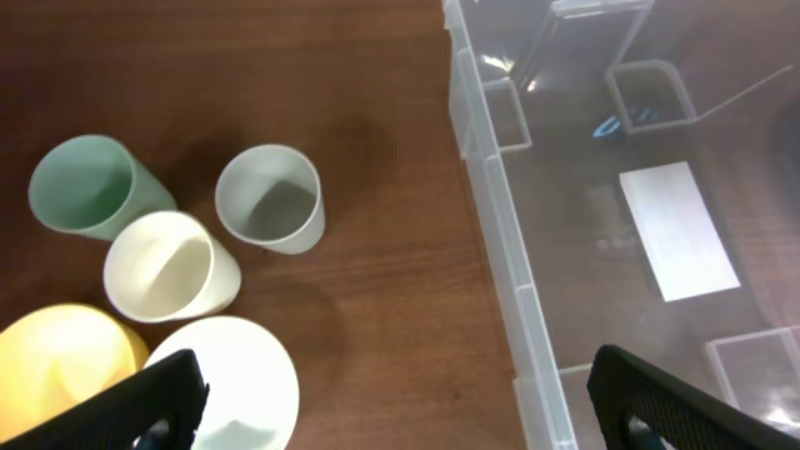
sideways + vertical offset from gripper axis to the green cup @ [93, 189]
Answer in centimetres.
26.4 centimetres to the left / 5.1 centimetres down
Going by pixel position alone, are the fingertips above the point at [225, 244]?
no
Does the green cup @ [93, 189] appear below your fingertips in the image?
no
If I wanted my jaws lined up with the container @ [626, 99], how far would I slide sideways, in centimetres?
23.3 centimetres to the right
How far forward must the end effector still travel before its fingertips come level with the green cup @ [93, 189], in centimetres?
~25.2 centimetres
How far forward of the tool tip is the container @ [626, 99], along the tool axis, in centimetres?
~36.1 centimetres
